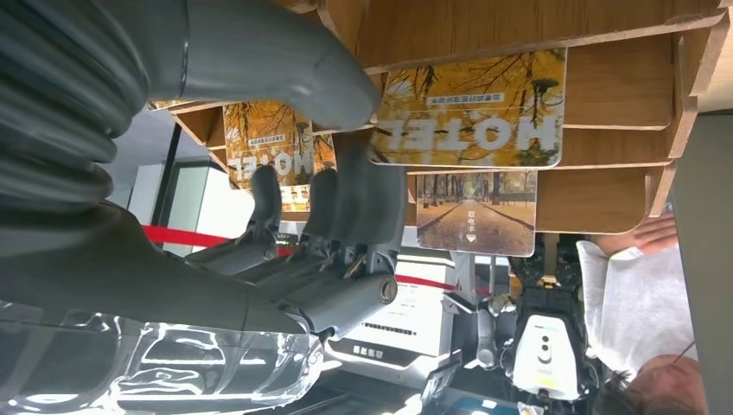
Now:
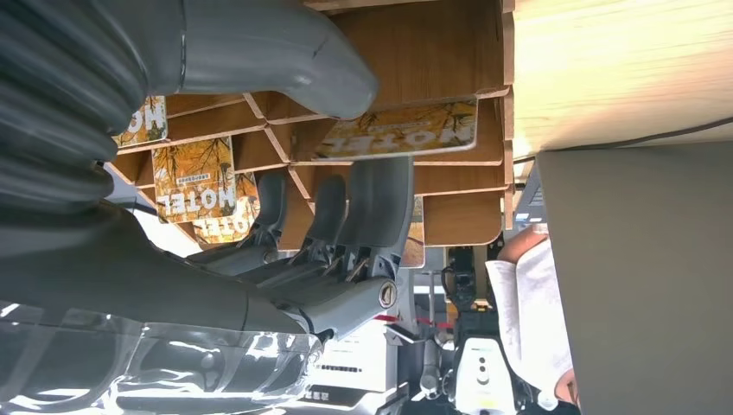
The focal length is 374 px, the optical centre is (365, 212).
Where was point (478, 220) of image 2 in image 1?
[613, 203]
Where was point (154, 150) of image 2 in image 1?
[225, 107]
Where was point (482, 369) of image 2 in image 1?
[545, 348]
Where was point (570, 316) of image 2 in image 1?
[703, 322]
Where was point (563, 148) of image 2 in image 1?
[700, 111]
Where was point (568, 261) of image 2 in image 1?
[701, 254]
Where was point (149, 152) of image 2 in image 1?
[220, 109]
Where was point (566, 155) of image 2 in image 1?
[705, 120]
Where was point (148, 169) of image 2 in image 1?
[219, 129]
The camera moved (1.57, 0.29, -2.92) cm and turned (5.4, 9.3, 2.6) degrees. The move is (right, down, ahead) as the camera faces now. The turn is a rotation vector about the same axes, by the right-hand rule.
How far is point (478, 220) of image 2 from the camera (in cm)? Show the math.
In image 1: (613, 203)
Lens distortion: small
Corrected for the turn = (613, 203) rotated by (-5.4, -9.3, -2.6) degrees = (534, 229)
Disparity in x = 534 − 478 = 56 px
Pixels from centre = 534 − 365 = 169 px
Depth = (focal length × move right − pixels from centre × move ahead) ÷ disparity = (374 × 1.57 − 169 × (-2.92)) ÷ 56 = (587.18 − (-493.48)) ÷ 56 = 1080.66 ÷ 56 = 19.3 cm
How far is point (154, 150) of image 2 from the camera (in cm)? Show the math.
In image 1: (225, 107)
Lens distortion: small
Corrected for the turn = (225, 107) rotated by (-5.4, -9.3, -2.6) degrees = (150, 146)
Disparity in x = 150 − 154 = -4 px, too small to triangulate
Depth by eye ≈ 19.9 cm
